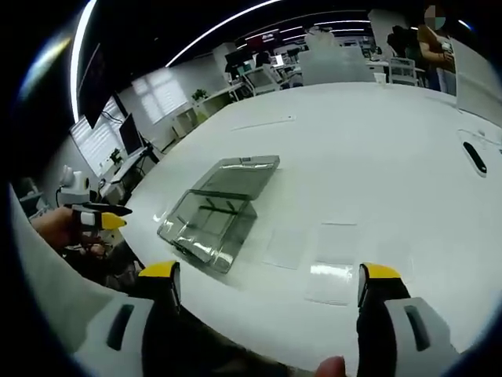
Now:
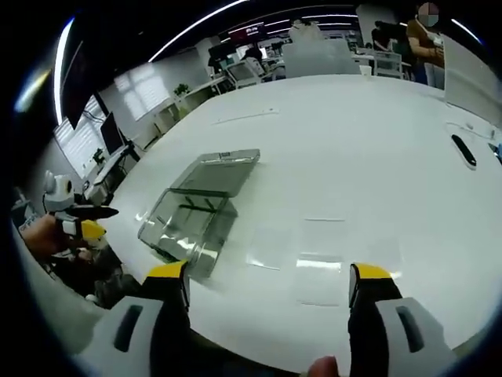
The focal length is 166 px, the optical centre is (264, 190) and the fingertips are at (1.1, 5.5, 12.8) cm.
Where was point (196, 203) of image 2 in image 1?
[217, 204]
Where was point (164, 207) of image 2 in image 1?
[185, 208]
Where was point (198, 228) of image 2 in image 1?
[218, 229]
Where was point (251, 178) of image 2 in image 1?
[270, 183]
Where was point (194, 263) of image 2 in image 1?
[211, 261]
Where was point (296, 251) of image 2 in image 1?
[312, 253]
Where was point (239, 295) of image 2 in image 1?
[256, 292]
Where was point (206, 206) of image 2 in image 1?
[227, 208]
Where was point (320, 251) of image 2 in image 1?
[334, 254]
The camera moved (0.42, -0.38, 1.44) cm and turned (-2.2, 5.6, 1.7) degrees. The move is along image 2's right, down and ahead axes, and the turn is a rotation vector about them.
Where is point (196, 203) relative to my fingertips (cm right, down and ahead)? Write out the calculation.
In image 1: (217, 204)
Lens distortion: small
Without the rotation = (217, 204) rotated by (2.2, -5.6, -1.7) degrees = (199, 200)
Shift in x = 199 - 196 = 3 px, too small to triangulate
Depth by eye ≈ 28.2 cm
Right of the camera ≈ -12.3 cm
Down from the camera ≈ 2.2 cm
From the fingertips = (right, down, depth) - fingertips = (-12.3, 2.2, 28.2) - (1.1, 5.5, 12.8) = (-13.4, -3.3, 15.4) cm
Would closing now pinch that exact spot? no
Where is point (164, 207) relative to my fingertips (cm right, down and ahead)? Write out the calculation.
In image 1: (185, 208)
Lens distortion: too large to triangulate
Depth by eye ≈ 28.4 cm
Right of the camera ≈ -19.8 cm
Down from the camera ≈ 3.4 cm
From the fingertips = (right, down, depth) - fingertips = (-19.8, 3.4, 28.4) - (1.1, 5.5, 12.8) = (-20.9, -2.1, 15.6) cm
Would closing now pinch that exact spot? no
